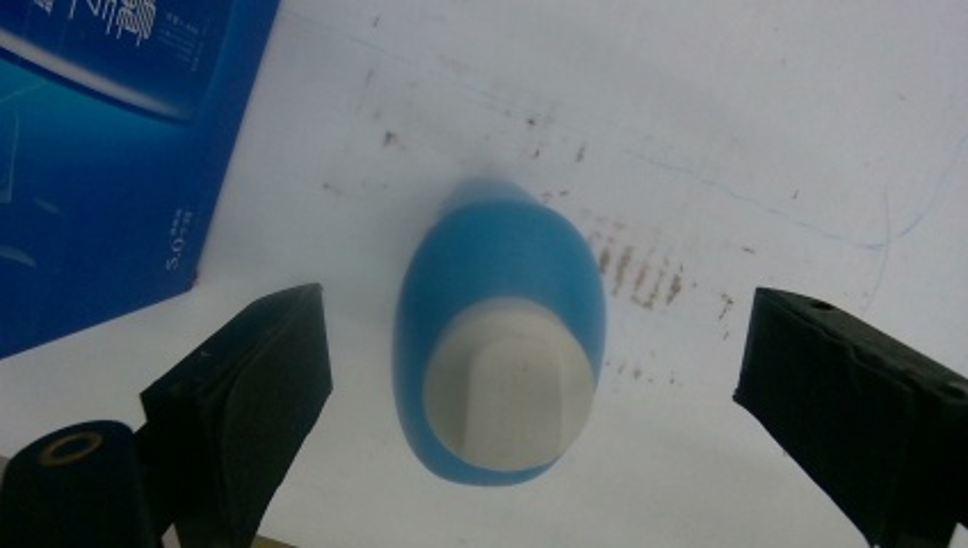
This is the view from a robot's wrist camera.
**Which side of the frame, left or right, is free of the blue cardboard box seen at 128,71?**
Right.

**If someone blew on the blue cardboard box seen at 128,71 from the side facing away from the middle of the photo, which way would it drift in the image, left or right?**
Right.

